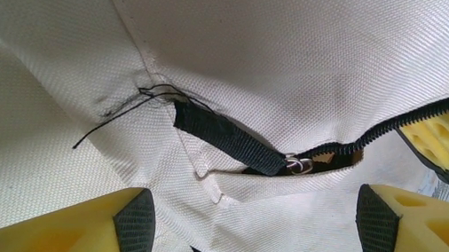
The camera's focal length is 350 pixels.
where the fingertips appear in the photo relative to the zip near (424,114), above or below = below
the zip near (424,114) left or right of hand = right
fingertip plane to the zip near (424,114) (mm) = 44
